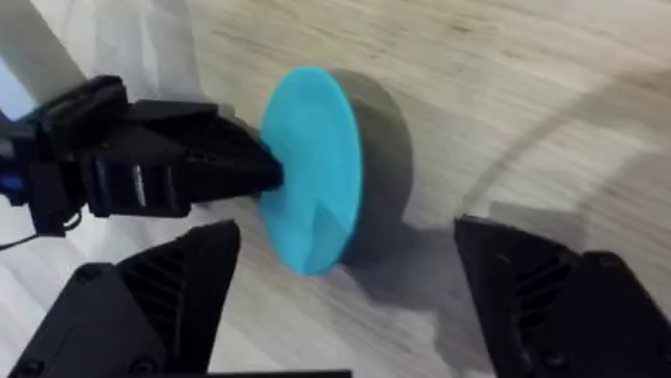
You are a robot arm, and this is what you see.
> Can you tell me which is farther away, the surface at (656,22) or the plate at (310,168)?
plate at (310,168)
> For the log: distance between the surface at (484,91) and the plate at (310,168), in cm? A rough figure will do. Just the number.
10
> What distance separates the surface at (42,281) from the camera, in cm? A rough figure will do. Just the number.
48
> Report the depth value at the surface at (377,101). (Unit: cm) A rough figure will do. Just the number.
27
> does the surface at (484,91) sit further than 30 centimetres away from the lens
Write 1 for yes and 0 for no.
0
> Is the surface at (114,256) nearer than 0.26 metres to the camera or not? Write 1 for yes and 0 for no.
0
